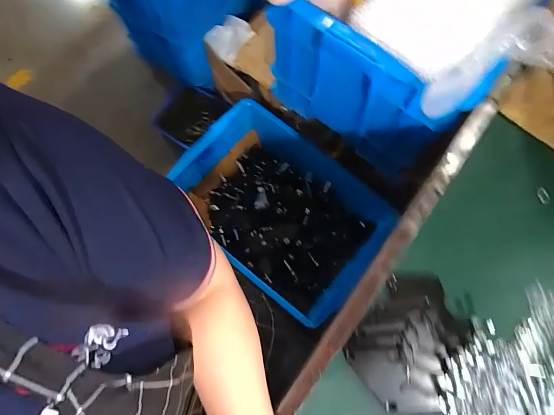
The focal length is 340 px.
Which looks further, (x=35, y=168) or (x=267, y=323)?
(x=267, y=323)

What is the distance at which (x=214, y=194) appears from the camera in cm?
105.0

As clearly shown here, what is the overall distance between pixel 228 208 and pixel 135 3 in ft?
2.064

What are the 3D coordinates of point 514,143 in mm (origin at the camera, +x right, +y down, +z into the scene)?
(325, -87, 464)

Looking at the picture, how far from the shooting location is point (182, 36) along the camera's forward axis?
3.334 feet

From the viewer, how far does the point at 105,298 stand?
0.210 metres

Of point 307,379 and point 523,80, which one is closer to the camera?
point 307,379

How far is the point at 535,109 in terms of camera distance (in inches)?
18.91

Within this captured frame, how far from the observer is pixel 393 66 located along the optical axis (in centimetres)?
46.9

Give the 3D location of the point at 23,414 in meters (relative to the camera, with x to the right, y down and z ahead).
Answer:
(-0.129, 0.106, 0.174)

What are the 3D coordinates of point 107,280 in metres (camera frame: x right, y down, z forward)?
(-0.105, 0.045, 0.212)

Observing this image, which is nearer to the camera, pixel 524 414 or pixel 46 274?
pixel 46 274

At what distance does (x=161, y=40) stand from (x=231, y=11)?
0.234m

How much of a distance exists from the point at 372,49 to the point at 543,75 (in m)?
0.240

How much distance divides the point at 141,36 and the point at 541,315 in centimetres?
124.4

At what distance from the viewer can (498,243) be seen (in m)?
0.439

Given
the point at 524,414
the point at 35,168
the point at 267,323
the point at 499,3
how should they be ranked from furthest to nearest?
1. the point at 267,323
2. the point at 499,3
3. the point at 524,414
4. the point at 35,168

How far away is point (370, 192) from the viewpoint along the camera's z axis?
3.286 ft

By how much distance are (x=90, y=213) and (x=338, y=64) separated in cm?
47.5

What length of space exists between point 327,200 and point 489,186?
552 millimetres

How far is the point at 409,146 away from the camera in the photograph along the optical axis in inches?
24.42

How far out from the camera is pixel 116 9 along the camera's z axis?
1.082 meters

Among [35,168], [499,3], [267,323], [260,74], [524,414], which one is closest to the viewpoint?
[35,168]
